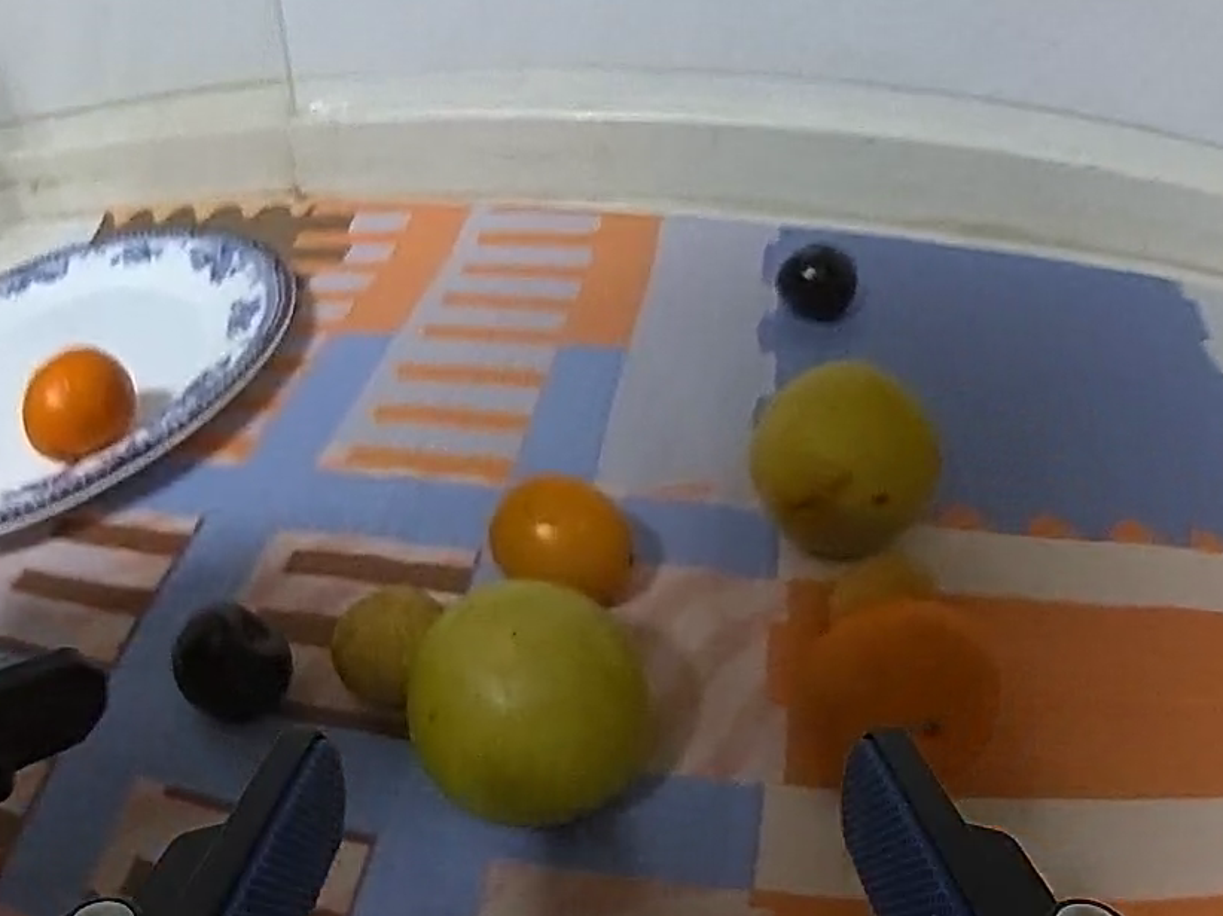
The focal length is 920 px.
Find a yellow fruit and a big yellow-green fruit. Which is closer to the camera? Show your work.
Yellow fruit: at (375, 640), depth ≈ 19.4 cm
Big yellow-green fruit: at (524, 693), depth ≈ 16.4 cm
Comparison: 16.4 < 19.4
Answer: big yellow-green fruit
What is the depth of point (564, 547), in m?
0.21
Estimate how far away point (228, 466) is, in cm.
27.7
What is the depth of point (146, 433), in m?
0.27
